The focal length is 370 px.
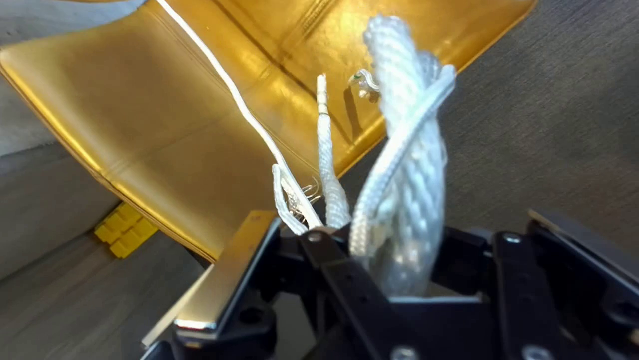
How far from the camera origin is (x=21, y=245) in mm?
910

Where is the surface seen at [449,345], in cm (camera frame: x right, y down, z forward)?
(2.9, 3.7, 8.1)

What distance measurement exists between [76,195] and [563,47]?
147.2 cm

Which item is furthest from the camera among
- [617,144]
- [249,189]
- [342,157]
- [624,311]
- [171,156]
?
[617,144]

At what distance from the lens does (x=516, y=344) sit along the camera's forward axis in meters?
0.07

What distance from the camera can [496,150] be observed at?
131.6cm

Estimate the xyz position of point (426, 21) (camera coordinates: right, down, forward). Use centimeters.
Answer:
(15.8, -23.2, 53.9)

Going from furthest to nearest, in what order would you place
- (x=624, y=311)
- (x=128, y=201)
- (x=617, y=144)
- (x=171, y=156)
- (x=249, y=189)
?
(x=617, y=144)
(x=249, y=189)
(x=171, y=156)
(x=128, y=201)
(x=624, y=311)

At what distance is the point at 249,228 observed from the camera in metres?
0.13

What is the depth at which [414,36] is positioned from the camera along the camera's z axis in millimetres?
549

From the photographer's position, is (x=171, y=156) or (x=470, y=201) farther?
(x=470, y=201)

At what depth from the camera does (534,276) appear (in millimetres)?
93

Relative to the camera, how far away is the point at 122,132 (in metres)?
0.42

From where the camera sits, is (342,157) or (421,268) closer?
(421,268)

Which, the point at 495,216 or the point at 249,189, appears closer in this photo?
the point at 249,189

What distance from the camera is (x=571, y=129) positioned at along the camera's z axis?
4.117 ft

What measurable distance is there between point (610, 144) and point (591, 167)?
0.09 metres

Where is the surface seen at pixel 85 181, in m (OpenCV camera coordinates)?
(-0.545, 0.003, 0.854)

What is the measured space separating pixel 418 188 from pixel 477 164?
1326 millimetres

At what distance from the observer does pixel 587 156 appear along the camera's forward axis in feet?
4.17

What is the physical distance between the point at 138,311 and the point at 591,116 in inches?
66.25

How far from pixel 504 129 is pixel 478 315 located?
53.54 inches

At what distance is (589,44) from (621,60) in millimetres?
114
